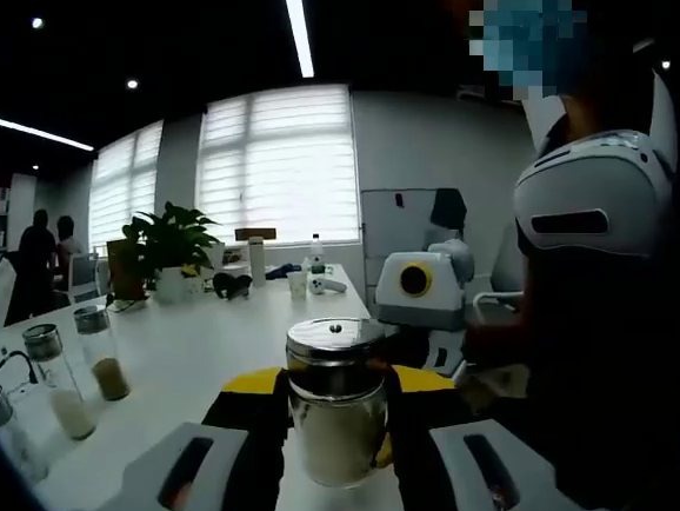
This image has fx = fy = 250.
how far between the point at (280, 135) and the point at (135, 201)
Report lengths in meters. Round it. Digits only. 2.1
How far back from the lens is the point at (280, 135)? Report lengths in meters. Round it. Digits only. 2.3
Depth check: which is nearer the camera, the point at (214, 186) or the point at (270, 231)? point at (270, 231)
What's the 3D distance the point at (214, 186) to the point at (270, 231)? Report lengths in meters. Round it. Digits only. 1.1
